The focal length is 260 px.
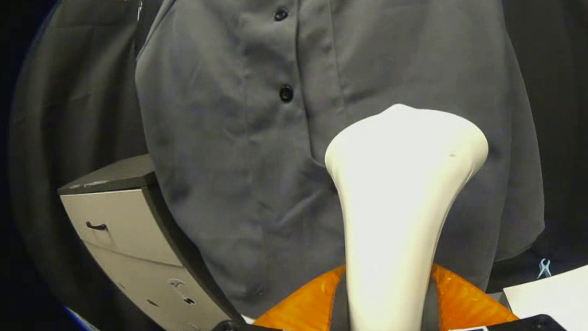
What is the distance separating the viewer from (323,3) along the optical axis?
21.0 centimetres

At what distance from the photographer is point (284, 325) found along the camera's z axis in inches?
3.32

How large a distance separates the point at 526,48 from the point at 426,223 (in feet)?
3.178

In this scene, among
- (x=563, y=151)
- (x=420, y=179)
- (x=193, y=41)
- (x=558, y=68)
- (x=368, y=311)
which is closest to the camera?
(x=368, y=311)

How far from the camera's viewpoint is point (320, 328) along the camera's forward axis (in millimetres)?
80

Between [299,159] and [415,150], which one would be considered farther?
[299,159]

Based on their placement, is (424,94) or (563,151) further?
(563,151)

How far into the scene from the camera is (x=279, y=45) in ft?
0.753

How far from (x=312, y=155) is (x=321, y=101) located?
0.057 meters

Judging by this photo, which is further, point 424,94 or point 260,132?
point 260,132

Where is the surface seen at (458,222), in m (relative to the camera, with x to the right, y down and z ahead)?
(0.140, 0.061, 0.191)

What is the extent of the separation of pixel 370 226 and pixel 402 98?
0.143m

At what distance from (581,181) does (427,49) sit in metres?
0.988

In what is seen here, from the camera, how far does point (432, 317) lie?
72 mm

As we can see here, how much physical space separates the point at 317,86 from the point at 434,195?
0.163 m

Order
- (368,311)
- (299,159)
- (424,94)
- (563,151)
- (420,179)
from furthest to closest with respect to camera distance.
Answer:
1. (563,151)
2. (299,159)
3. (424,94)
4. (420,179)
5. (368,311)

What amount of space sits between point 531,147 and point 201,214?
37.5cm

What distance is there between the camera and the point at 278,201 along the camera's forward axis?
0.272 meters

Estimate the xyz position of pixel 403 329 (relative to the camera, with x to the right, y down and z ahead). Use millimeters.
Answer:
(36, 76, 78)

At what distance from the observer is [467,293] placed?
82 millimetres

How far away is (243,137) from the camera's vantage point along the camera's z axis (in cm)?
27.2

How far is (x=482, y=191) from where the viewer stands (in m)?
0.177

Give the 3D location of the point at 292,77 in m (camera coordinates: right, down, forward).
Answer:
(-0.006, -0.092, 0.234)
